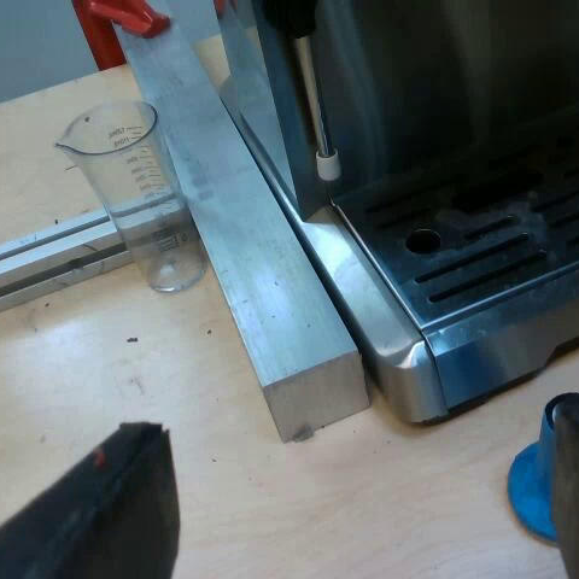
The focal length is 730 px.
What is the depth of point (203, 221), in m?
0.444
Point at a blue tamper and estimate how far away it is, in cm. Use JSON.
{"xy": [530, 477], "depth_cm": 34.0}
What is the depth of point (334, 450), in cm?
38.4
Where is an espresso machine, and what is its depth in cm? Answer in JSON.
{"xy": [491, 71], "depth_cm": 41.6}
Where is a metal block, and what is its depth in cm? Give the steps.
Location: (251, 278)
Edges: (197, 230), (275, 199)
Apparent size = sqrt((275 - 197)**2 + (230 - 199)**2) = 84 px
True size ~ 5.0 cm
Depth = focal length * true size / apparent size = 730 * 5.0 / 84 = 43.5 cm
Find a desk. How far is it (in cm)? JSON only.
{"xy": [69, 362], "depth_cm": 45.3}
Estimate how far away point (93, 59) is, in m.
0.773
